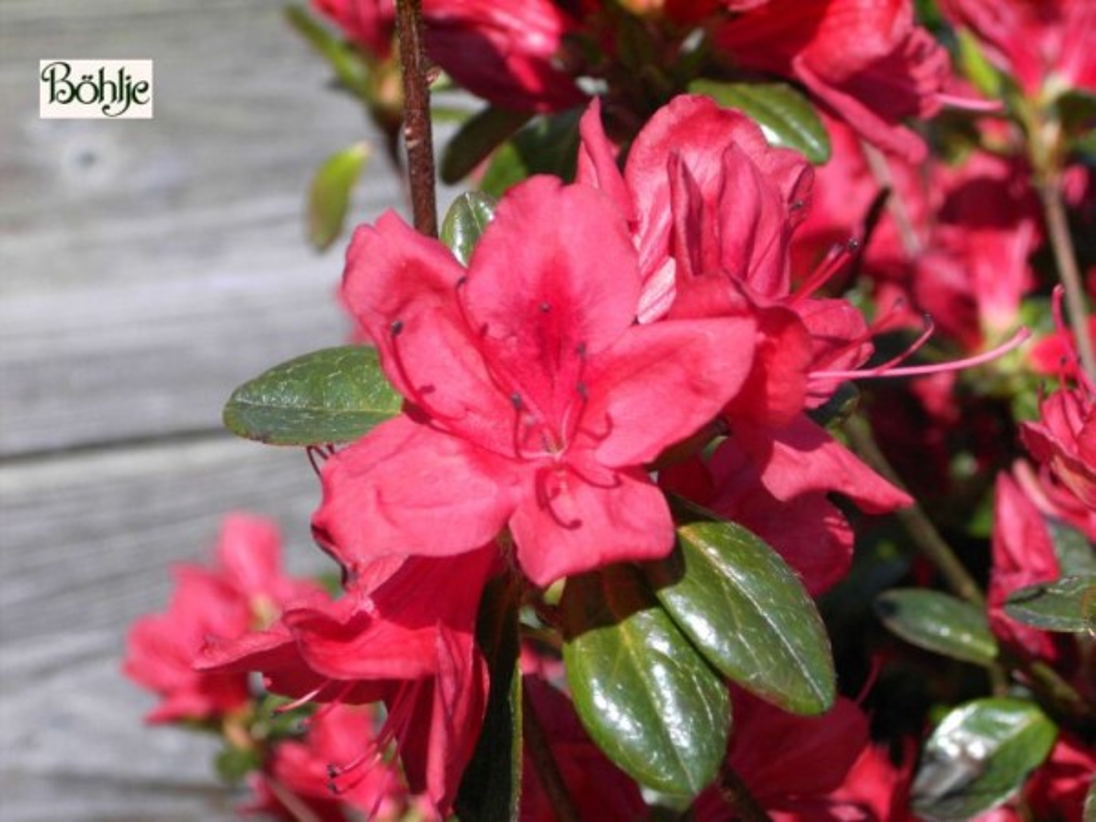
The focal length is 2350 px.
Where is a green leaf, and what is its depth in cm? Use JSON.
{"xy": [642, 684], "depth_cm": 28.3}
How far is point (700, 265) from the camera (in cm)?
27.7
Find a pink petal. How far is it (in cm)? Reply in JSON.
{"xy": [421, 326], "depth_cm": 27.9}
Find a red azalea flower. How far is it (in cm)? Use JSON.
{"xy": [523, 389], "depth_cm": 28.8}
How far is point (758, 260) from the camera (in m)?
0.281
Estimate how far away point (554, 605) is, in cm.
30.0
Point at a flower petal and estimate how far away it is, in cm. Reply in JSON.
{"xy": [411, 495], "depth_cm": 27.1}
